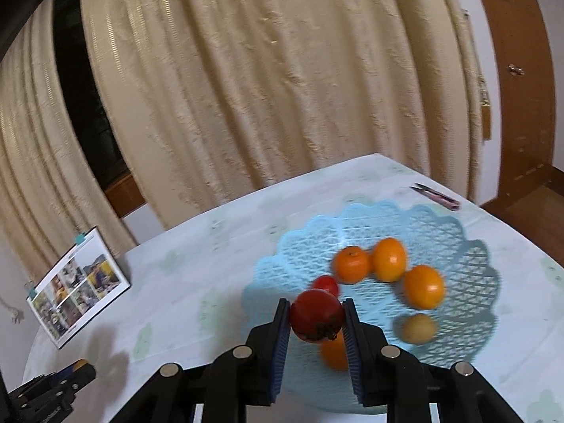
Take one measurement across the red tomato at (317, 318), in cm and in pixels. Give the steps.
Real size: about 2.6 cm
Edges: (317, 289), (317, 342)
Size in pixels = 342 - 289 = 53 px
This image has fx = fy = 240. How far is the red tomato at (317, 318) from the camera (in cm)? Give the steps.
Depth = focal length * real size / size in pixels = 240 * 2.6 / 53 = 11.8 cm
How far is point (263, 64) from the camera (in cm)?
52.2
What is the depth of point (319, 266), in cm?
26.4
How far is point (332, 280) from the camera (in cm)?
23.4
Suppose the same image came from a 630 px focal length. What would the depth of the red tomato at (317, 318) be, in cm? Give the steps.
Depth = focal length * real size / size in pixels = 630 * 2.6 / 53 = 30.9 cm
